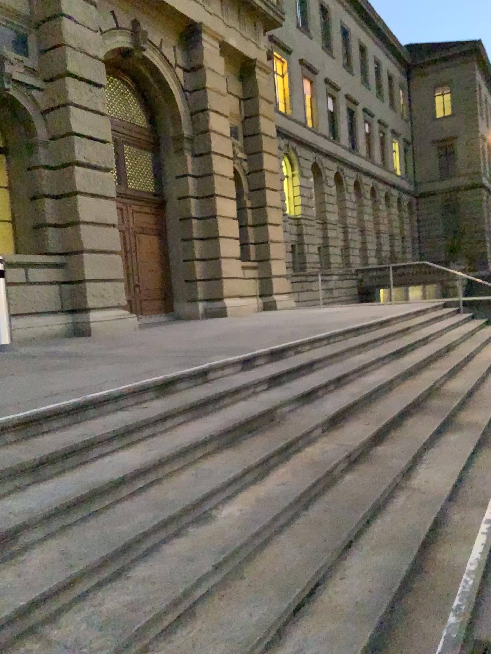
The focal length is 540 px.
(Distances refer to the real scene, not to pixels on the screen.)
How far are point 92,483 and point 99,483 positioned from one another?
0.04m

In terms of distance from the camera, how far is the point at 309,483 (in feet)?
11.0

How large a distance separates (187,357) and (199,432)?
130 cm

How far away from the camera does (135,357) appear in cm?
474

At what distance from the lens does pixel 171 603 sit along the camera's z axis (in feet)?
7.11

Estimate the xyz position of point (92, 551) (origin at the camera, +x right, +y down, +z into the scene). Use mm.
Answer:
(-635, 967, 2268)

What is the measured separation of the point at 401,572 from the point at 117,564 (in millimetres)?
1407

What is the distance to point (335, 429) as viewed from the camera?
420 cm

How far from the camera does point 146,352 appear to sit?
16.2ft

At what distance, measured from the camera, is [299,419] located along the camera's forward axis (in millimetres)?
4051

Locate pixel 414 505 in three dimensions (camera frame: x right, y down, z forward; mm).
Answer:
(1067, 1170, 3420)

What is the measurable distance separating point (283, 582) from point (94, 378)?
220 cm

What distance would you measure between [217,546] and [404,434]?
2.51 meters

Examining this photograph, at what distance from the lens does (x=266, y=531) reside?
2795 millimetres

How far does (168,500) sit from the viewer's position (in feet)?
9.02

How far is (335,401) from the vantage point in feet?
14.5

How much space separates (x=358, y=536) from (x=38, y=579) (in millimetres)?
1714

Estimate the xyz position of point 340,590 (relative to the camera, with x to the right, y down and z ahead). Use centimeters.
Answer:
(44, 125, 252)
